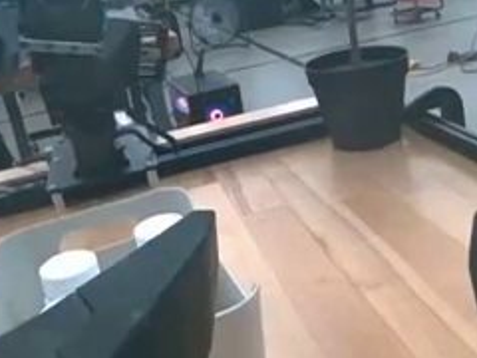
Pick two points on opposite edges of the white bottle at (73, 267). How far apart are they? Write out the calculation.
Physical span: about 3.7 cm
Edge pixels: (42, 287), (94, 254)
Span in the image = sqrt((94 - 42)^2 + (287 - 254)^2) = 62 px
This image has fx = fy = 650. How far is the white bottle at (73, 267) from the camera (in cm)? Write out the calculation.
Depth = focal length * physical span / span in the image = 650 * 3.7 / 62 = 38.8 cm
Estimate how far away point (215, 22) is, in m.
4.929
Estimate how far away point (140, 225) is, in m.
0.456
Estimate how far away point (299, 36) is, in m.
5.049
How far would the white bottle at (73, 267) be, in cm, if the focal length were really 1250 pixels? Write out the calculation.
Depth = focal length * physical span / span in the image = 1250 * 3.7 / 62 = 74.6 cm
